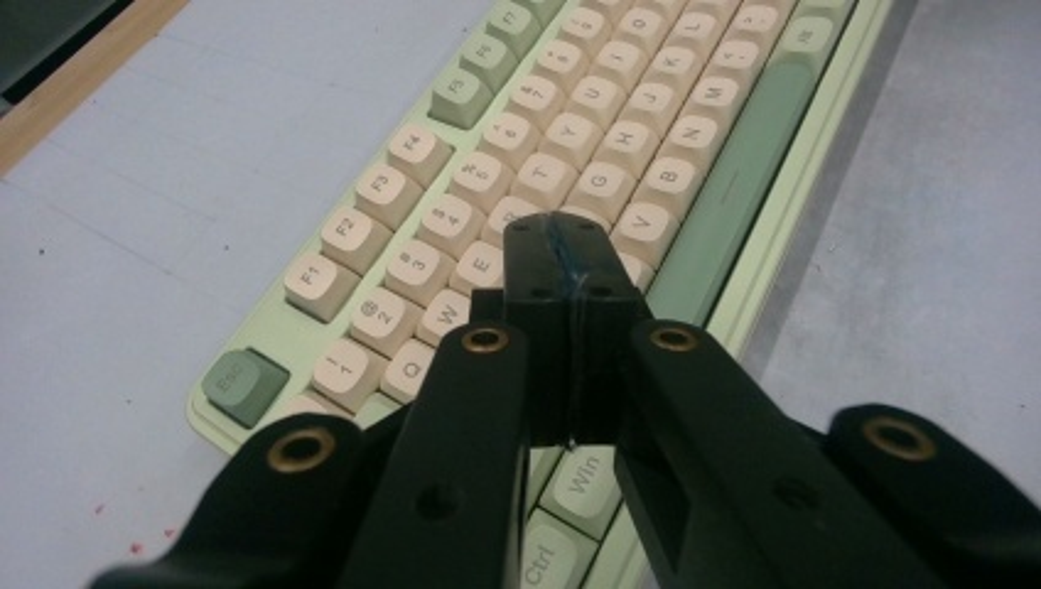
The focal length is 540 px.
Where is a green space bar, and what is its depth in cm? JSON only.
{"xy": [705, 246], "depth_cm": 15.4}
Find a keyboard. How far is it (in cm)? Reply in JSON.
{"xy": [634, 114], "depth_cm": 18.1}
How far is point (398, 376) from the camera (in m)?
0.151
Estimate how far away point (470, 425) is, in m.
0.063
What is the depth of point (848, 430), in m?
0.063
